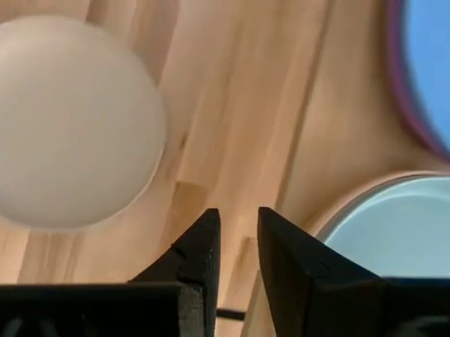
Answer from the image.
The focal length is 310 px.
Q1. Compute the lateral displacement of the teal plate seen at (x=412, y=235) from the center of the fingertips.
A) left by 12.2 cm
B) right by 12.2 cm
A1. B

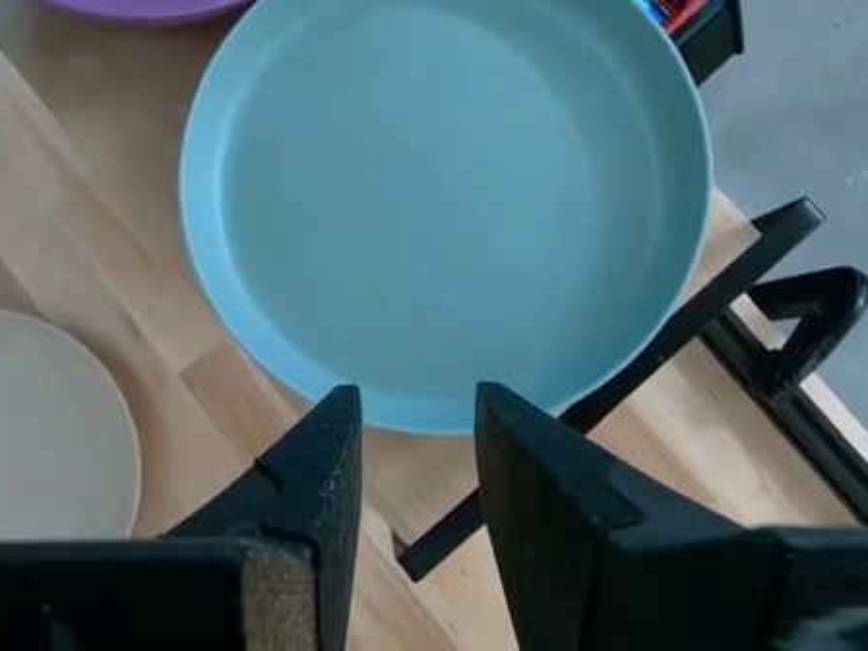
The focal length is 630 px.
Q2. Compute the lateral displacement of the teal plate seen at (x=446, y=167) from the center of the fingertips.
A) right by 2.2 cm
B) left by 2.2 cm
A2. A

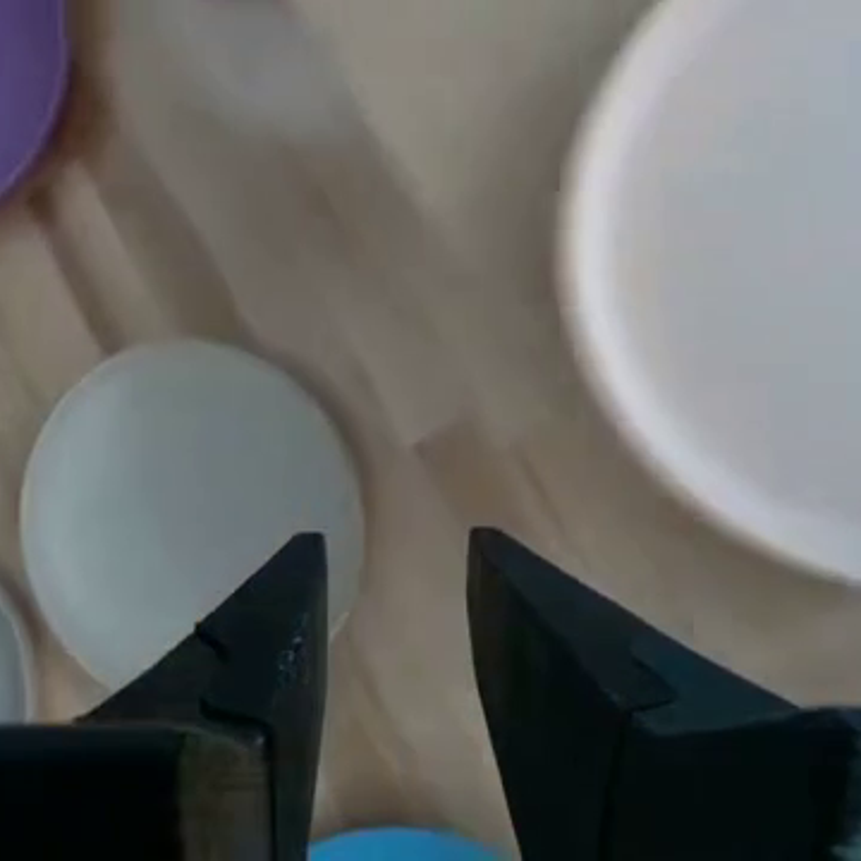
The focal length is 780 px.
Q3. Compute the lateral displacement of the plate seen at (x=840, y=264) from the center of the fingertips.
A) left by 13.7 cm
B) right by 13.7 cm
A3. B

